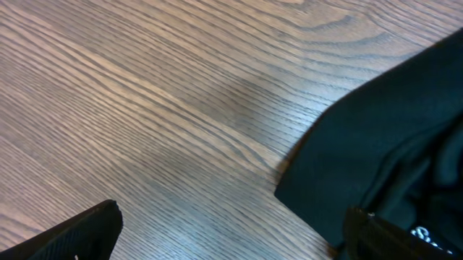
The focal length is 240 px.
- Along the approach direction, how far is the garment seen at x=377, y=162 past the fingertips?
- Looks like 7.2 centimetres.
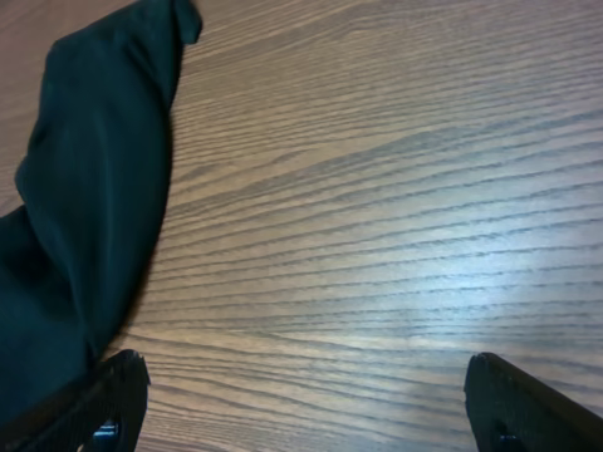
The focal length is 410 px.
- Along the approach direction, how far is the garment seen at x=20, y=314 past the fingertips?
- Looks like 17.1 centimetres.
